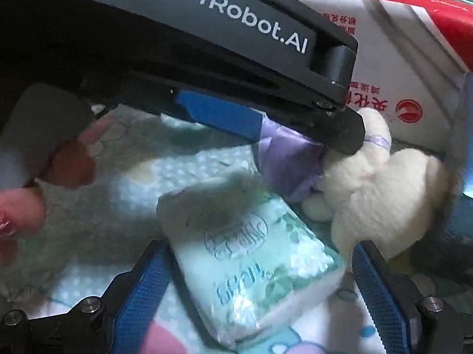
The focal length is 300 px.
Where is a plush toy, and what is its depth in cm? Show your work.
Pixel: (346, 173)
Endpoints: (326, 151), (364, 182)
Span in pixels = √((364 − 326)² + (182 − 151)²) = 49 px
Real span ≈ 1.9 cm
Depth = focal length × real span ÷ span in pixels = 300 × 1.9 ÷ 49 = 11.6 cm
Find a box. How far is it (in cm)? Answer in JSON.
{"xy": [420, 42], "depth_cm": 11.8}
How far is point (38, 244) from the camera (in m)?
0.12
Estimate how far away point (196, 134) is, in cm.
17.3
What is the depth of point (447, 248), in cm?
9.1
